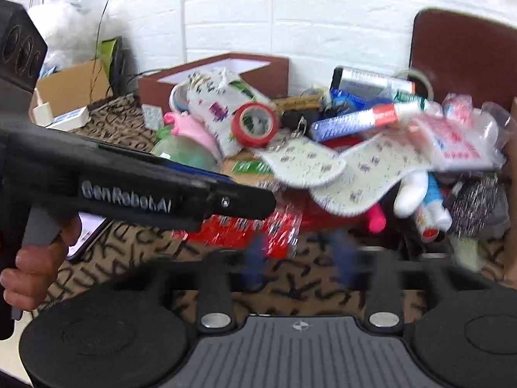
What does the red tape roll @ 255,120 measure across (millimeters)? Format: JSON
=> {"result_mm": 50}
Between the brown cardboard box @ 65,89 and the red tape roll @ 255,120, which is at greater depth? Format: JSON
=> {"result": "brown cardboard box"}
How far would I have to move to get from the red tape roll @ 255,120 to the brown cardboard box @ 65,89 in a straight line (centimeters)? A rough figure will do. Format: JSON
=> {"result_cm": 87}
